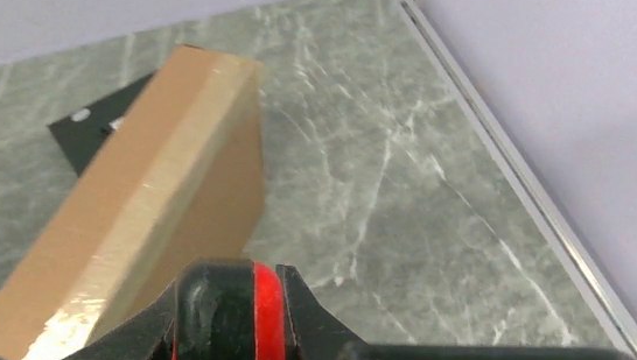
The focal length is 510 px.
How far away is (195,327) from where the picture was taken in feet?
0.263

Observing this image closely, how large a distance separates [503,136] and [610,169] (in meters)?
0.111

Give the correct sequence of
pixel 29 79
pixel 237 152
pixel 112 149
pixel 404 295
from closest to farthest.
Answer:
pixel 112 149, pixel 237 152, pixel 404 295, pixel 29 79

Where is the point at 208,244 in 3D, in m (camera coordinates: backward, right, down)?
(-0.354, -0.079, 0.046)

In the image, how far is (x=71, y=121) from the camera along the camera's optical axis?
0.507 meters

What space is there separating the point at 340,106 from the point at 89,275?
14.59 inches

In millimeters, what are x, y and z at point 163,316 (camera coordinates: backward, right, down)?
(-97, -31, 27)

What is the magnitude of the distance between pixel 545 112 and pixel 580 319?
20.8cm

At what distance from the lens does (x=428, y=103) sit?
0.573 metres

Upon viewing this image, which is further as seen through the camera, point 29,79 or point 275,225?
point 29,79

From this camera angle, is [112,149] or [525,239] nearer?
[112,149]

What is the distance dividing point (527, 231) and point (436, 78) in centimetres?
20.3

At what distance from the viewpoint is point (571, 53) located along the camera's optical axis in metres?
0.487

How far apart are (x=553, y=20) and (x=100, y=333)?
471 millimetres

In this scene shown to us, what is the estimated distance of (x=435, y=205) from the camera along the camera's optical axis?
500mm

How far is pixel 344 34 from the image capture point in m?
0.631

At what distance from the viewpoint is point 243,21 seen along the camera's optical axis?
63.8 cm

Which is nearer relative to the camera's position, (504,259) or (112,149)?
(112,149)

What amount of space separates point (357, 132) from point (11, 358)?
398mm

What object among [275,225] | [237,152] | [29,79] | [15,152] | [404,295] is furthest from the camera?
[29,79]

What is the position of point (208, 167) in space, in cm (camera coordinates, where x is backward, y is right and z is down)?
(-30.8, -6.8, -0.8)

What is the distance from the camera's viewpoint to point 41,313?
0.235 m

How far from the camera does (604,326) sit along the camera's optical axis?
1.445 ft
